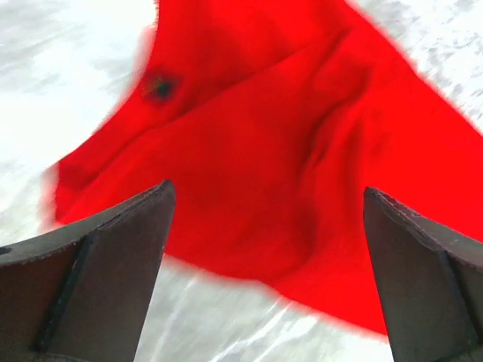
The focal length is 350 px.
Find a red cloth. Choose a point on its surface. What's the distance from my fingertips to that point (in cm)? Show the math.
Where the fingertips would meet: at (267, 193), depth: about 14.9 cm
Red cloth: at (295, 109), depth: about 24.0 cm
Ahead = object depth - fingertip depth = 24.0 - 14.9 = 9.1 cm
Right of the fingertips: about 1.6 cm
Down from the fingertips: about -4.7 cm
Distance = sqrt(ahead^2 + right^2 + down^2) = sqrt(9.1^2 + 1.6^2 + (-4.7)^2) = 10.4 cm
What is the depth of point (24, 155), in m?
0.208
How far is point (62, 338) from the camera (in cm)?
7.6
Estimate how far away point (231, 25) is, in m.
0.215
